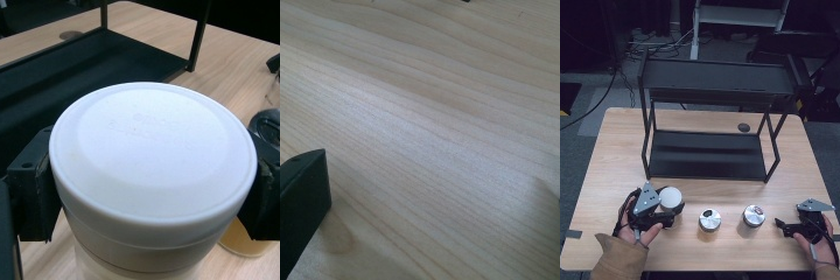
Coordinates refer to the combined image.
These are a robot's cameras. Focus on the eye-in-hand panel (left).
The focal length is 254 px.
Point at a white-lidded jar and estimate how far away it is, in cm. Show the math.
Pixel: (153, 169)
Edge pixels: (55, 180), (253, 180)
Size in pixels = 253 − 55 = 198 px
Real size ≈ 5.6 cm
Depth = focal length × real size ÷ size in pixels = 254 × 5.6 ÷ 198 = 7.2 cm
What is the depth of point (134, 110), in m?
0.091
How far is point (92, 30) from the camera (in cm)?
53.1
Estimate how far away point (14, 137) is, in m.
0.309
